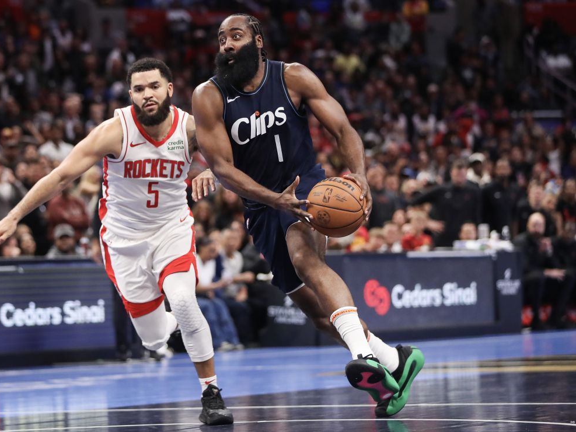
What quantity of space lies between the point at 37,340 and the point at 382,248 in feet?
16.7

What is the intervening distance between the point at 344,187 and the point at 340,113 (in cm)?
59

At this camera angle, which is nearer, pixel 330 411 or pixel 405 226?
pixel 330 411

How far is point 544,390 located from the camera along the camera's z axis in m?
7.42

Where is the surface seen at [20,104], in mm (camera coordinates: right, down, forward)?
(-4166, -1733, 16228)

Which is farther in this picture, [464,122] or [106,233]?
[464,122]

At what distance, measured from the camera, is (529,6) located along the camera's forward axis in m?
26.9

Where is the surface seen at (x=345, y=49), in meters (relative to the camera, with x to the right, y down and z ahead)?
(1.25, -3.61, 22.63)

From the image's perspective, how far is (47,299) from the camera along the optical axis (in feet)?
37.5

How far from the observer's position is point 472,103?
74.5ft

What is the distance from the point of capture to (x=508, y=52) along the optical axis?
25870mm

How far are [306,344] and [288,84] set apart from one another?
757 cm

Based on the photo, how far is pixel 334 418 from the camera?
250 inches

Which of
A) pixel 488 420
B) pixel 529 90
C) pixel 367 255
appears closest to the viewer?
pixel 488 420

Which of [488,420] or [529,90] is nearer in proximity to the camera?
[488,420]

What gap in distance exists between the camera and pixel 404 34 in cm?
2477

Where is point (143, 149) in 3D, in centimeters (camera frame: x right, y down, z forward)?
(-94, -43, 678)

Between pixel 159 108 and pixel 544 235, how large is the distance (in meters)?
10.5

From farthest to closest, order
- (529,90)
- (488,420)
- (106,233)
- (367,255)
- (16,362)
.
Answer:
(529,90)
(367,255)
(16,362)
(106,233)
(488,420)

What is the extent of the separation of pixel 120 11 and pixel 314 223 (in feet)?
57.2

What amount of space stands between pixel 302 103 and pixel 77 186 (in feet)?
26.1

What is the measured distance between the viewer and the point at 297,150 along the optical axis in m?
6.44

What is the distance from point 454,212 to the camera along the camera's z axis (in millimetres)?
15088
